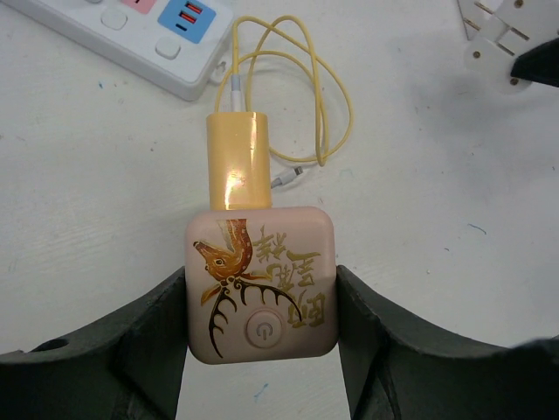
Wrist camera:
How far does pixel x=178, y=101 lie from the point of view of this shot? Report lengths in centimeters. Looks like 27.8 centimeters.
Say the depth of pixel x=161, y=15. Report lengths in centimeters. Close to 25.3 centimeters.
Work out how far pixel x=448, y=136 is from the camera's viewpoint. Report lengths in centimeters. Pixel x=448, y=136 sits about 34.9 centimeters away.
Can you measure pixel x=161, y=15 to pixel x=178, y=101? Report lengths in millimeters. ~62 millimeters
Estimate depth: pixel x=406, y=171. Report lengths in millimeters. I'd estimate 329 millimeters.
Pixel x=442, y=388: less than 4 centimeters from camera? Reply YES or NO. NO.
